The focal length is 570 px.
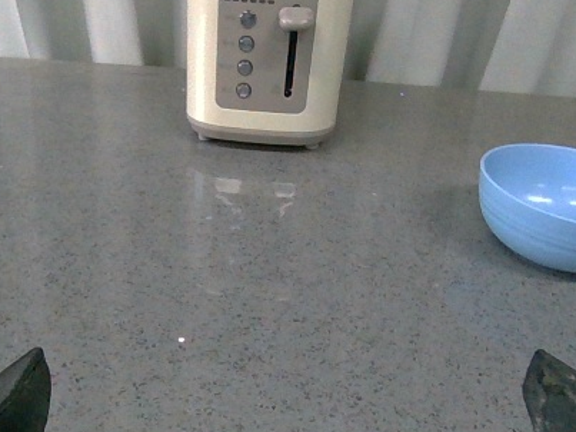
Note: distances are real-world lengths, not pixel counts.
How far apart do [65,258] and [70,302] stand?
0.171 feet

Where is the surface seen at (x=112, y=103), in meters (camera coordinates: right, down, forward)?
(-0.210, -0.134, 0.670)

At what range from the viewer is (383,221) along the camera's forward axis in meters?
0.47

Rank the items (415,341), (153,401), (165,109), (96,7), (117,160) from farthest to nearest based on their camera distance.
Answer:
(96,7), (165,109), (117,160), (415,341), (153,401)

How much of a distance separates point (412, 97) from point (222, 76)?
333 mm

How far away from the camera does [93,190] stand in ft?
1.54

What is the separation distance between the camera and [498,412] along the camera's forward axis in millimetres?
298

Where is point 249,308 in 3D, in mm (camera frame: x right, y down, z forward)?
(-24, 58, 352)

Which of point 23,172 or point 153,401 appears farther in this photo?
point 23,172

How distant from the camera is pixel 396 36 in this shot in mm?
791

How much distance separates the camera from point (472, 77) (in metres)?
0.84

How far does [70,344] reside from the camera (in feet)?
1.01

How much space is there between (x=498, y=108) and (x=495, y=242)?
1.189 ft

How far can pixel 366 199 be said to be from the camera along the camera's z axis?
499 millimetres

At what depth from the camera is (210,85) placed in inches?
20.91

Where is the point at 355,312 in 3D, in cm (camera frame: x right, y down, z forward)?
(4.1, 6.1, 36.1)

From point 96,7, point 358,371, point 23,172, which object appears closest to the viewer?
point 358,371

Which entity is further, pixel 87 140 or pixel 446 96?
pixel 446 96

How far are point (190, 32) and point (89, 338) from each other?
0.32 m

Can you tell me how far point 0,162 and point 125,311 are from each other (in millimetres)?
261

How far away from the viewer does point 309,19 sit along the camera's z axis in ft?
1.59

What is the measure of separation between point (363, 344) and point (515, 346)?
9.1cm
